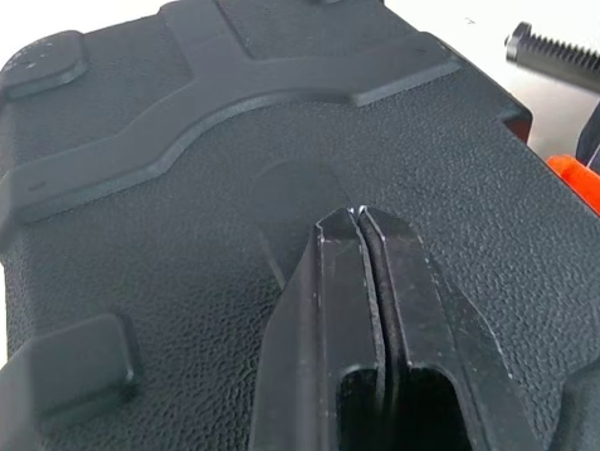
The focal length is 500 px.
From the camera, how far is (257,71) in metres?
0.14

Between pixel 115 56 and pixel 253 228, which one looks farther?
pixel 115 56

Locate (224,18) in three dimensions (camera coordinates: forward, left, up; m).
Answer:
(0.153, 0.024, 0.065)

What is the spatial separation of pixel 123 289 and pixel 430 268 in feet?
0.20

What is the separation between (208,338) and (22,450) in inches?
1.40

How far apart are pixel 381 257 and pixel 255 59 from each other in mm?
83

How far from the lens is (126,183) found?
11.6 cm

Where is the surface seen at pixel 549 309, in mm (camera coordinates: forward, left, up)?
(91, -46, -16)

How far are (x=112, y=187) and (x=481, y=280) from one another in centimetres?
8.3

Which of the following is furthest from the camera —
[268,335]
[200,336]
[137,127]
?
[137,127]

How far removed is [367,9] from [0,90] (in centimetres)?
11.1

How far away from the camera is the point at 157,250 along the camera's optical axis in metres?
0.11

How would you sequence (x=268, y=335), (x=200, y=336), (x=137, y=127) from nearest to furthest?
(x=268, y=335) < (x=200, y=336) < (x=137, y=127)

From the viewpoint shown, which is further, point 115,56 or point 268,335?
point 115,56

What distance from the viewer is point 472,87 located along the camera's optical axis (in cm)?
12.8

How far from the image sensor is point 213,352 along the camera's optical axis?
91 millimetres

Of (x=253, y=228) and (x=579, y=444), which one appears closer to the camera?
(x=579, y=444)

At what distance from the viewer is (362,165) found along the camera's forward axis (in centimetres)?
11.5

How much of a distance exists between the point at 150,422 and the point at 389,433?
4.4cm

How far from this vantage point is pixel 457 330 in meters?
0.07

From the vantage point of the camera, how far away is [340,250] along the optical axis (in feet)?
0.26

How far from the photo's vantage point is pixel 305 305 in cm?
6.9

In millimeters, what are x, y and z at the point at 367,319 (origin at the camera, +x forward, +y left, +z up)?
(64, -9, -12)
